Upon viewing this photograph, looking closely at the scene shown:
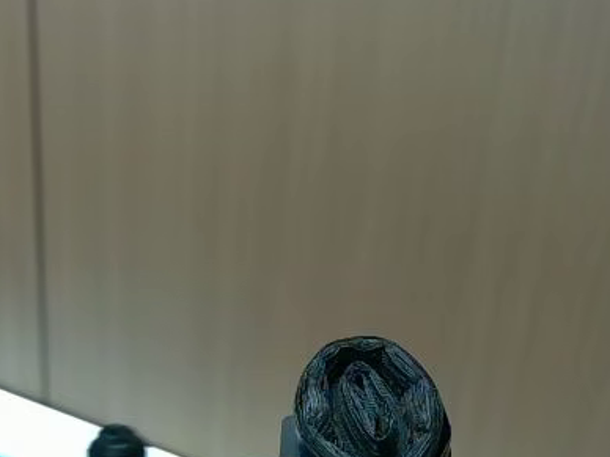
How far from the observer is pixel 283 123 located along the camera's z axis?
511mm

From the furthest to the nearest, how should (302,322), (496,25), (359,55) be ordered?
(302,322) > (359,55) > (496,25)

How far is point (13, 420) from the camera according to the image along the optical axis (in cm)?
67.5

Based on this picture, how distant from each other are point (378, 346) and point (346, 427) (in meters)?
0.022

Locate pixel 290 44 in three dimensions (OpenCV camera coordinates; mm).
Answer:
(-11, -145, 494)

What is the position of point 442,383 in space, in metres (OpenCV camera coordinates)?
(0.113, 0.128, 0.501)

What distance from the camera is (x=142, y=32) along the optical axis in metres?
0.548

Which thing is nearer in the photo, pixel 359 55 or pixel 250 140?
pixel 359 55

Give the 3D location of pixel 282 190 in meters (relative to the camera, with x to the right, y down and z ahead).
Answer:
(-0.018, -0.032, 0.525)

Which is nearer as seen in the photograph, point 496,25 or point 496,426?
point 496,25

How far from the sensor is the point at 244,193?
1.773 ft

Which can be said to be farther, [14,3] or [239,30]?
[14,3]

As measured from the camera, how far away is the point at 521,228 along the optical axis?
17.60 inches

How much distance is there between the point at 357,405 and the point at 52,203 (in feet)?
1.843

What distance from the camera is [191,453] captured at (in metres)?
0.633

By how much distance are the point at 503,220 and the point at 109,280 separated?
387mm

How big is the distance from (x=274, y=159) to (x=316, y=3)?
128 millimetres

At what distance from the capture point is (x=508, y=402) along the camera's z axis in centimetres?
48.0

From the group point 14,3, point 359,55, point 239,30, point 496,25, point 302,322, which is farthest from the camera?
point 14,3

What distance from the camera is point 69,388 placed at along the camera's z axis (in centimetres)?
68.3

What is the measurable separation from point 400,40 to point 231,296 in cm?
26.8

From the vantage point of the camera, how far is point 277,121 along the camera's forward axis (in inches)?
20.20

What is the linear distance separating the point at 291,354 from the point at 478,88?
279mm
